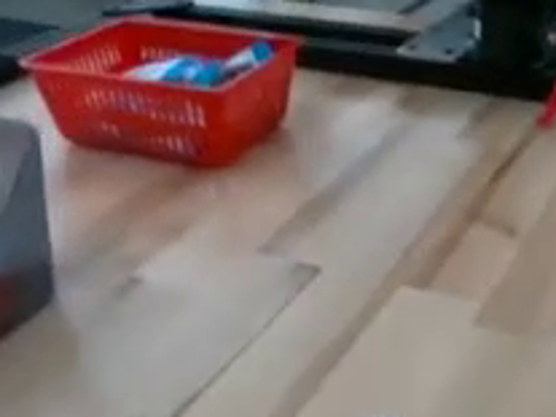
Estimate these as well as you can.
Operator: Which is at a greater distance from the camera, the spot at pixel (441, 329) or the spot at pixel (444, 176)?
A. the spot at pixel (444, 176)
B. the spot at pixel (441, 329)
Robot: A. the spot at pixel (444, 176)
Operator: What depth would a depth sensor at the camera report for the spot at pixel (76, 356)?
A. 40.6 cm
B. 66.4 cm
Robot: A. 40.6 cm
Operator: I'm trying to tell which is farther from the camera, the spot at pixel (412, 152) or the spot at pixel (366, 318).
A. the spot at pixel (366, 318)
B. the spot at pixel (412, 152)
Robot: B. the spot at pixel (412, 152)
Operator: How far does the spot at pixel (304, 299) lie from the point of view of this shot?
A. 21.3 cm
B. 10.5 cm
C. 5.2 cm
D. 43.2 cm
Robot: D. 43.2 cm
Operator: What's the range from the camera to the spot at pixel (261, 332)?
A. 10.9 cm
B. 26.4 cm
C. 41.1 cm
D. 17.0 cm
Robot: C. 41.1 cm
Operator: Find the real distance, not the image one, between the spot at pixel (366, 318) and the spot at pixel (412, 152).
A. 41.8 cm
B. 19.8 cm
C. 4.4 cm
D. 9.3 cm
Robot: B. 19.8 cm
